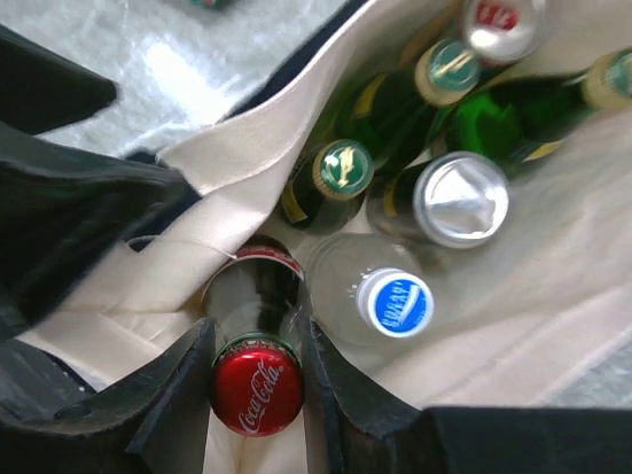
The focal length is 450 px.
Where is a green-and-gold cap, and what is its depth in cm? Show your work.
Location: (342, 165)
Endpoints: (313, 169), (373, 169)
Size in pixels = 373 - 313 = 60 px
Physical size: about 2.9 cm
Distance = focal length * physical size / size in pixels = 450 * 2.9 / 60 = 21.8 cm
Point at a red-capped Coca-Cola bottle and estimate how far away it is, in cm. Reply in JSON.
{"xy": [250, 297], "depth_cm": 17.7}
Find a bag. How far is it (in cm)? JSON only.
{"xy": [538, 301], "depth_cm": 21.8}
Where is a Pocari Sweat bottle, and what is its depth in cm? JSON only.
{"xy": [371, 297], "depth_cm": 20.2}
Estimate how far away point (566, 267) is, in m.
0.223
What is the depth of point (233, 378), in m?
0.094
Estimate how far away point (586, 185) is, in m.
0.258
